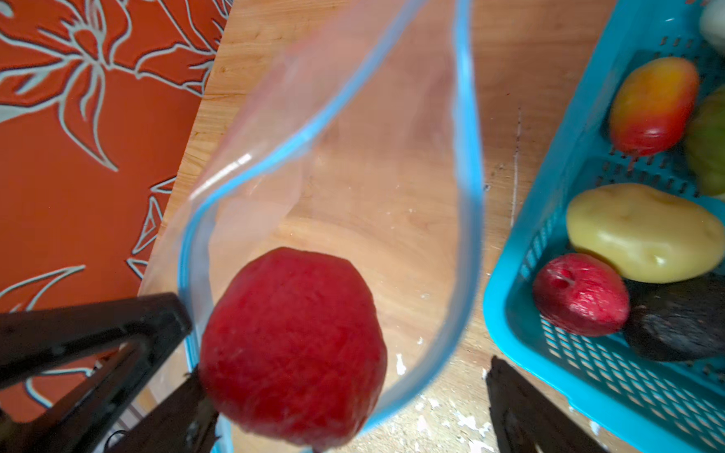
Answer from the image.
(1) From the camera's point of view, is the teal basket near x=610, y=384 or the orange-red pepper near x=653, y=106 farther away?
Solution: The orange-red pepper is further.
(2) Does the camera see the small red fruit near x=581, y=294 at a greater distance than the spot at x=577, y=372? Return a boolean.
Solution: true
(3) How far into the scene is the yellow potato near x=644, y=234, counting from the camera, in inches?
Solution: I'd say 8.2 inches.
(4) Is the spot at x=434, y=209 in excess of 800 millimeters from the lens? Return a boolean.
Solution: false
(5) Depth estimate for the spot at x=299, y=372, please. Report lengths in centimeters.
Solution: It's 7.2 centimeters away.
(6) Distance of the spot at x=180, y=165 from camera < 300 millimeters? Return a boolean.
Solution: false
